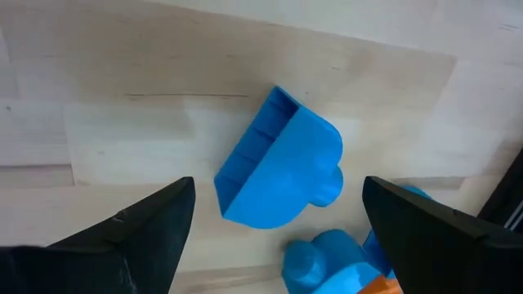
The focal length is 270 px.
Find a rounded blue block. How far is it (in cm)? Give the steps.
Position in the image: (282, 167)
Endpoints: (250, 227), (321, 117)
Span in the image = sqrt((321 - 250)**2 + (227 - 117)**2) = 131 px
Actual span ~ 6.3 cm
Depth = focal length * actual span / span in the image = 270 * 6.3 / 131 = 13.0 cm
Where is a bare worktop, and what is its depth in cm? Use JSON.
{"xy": [123, 98], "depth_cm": 11.9}
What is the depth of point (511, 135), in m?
0.211
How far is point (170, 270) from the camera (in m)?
0.083
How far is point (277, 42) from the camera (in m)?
0.126
